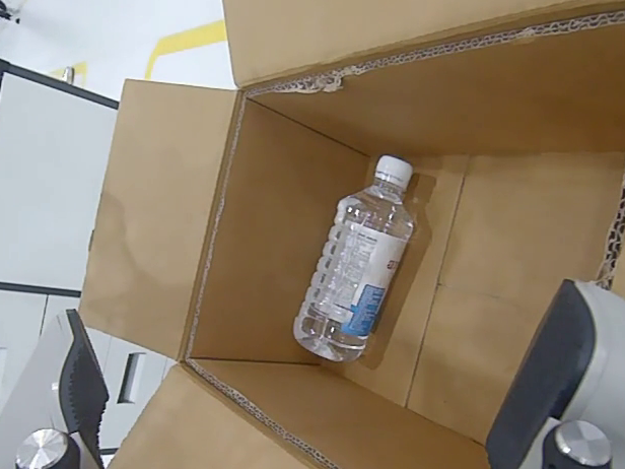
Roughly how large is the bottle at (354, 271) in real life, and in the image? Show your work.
Real span ≈ 18.4 cm
Opposite edges: (323, 357), (397, 157)
Span in pixels = √((397 − 323)² + (357 − 157)²) = 213 px
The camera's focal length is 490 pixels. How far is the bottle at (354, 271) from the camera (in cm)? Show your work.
Depth = focal length × real span ÷ span in pixels = 490 × 18.4 ÷ 213 = 42.3 cm
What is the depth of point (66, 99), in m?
0.834
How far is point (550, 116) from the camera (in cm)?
28.7
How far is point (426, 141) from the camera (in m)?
0.401
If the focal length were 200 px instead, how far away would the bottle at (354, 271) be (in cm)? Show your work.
Depth = focal length × real span ÷ span in pixels = 200 × 18.4 ÷ 213 = 17.3 cm
